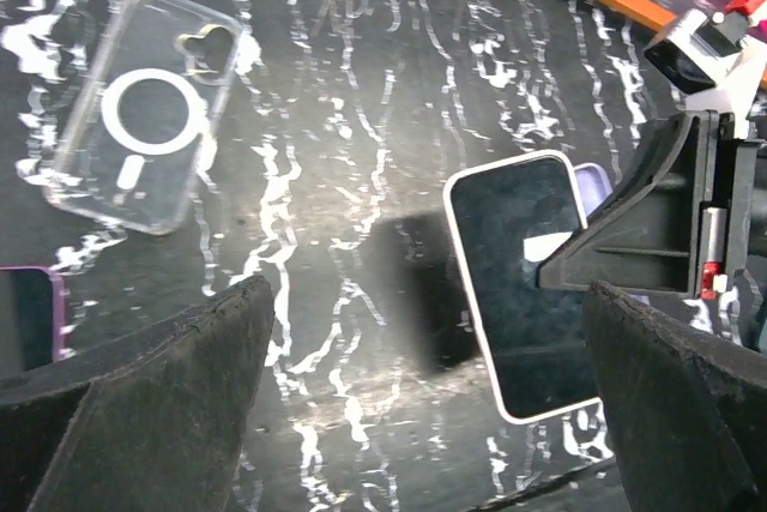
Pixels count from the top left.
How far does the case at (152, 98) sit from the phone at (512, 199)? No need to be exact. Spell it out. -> Twenty-four centimetres.
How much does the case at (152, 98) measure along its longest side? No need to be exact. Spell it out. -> Fifteen centimetres.
